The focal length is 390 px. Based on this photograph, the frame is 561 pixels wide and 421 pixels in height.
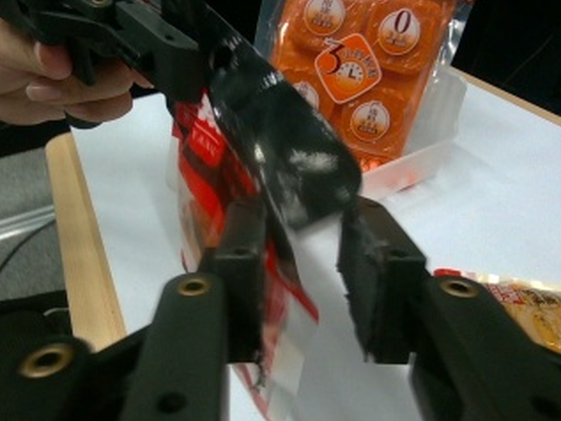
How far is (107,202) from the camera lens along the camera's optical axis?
0.372 metres

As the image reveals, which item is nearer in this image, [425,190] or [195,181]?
[195,181]

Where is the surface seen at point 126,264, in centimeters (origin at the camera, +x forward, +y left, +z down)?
(31.6, 12.9, 4.5)

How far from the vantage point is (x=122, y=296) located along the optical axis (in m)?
0.293

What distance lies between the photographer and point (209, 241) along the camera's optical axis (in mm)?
147

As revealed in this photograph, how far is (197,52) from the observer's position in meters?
0.126

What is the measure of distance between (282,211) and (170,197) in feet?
0.965

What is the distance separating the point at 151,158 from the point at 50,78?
9.32 inches

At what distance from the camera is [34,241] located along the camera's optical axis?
1215 mm

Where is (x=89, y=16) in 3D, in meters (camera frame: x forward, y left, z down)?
(0.139, 0.071, -0.072)

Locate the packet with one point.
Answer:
(206,165)

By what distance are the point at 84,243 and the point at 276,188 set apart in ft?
1.006

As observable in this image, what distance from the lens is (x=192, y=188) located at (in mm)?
150

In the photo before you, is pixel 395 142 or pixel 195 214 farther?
pixel 395 142

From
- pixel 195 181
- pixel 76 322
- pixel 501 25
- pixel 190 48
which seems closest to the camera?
pixel 190 48

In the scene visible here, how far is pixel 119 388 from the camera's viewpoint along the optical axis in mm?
64

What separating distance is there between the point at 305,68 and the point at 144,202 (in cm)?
20.0

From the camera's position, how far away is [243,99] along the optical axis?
12.3cm
